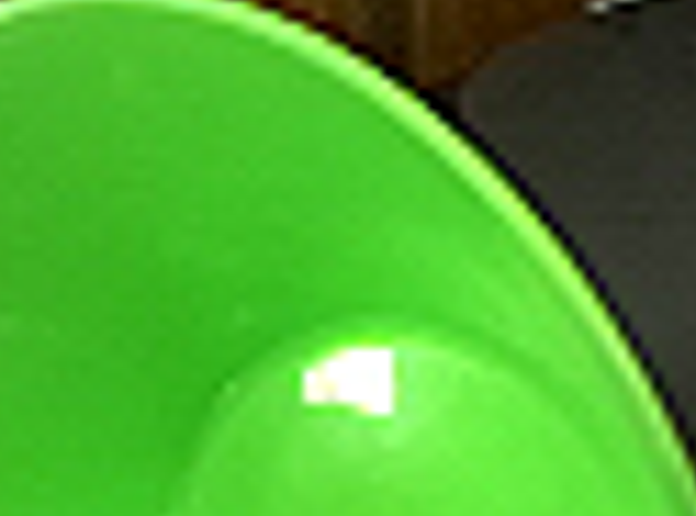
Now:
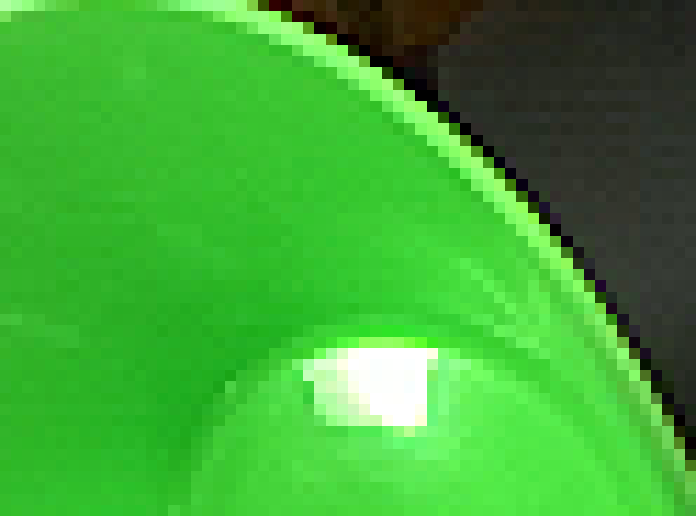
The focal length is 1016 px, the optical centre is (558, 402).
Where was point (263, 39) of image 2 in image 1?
on the gripper
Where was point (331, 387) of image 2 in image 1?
moved
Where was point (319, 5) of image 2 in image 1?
out of view
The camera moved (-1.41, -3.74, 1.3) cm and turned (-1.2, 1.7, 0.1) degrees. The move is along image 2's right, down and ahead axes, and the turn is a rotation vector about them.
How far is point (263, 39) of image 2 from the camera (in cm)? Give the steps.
Same point in image 1: it moves with the camera, so can't triangulate
Estimated depth ≈ 11.8 cm
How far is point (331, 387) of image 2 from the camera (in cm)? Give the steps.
Same point in image 1: it moved, so can't triangulate
Estimated depth ≈ 17.3 cm
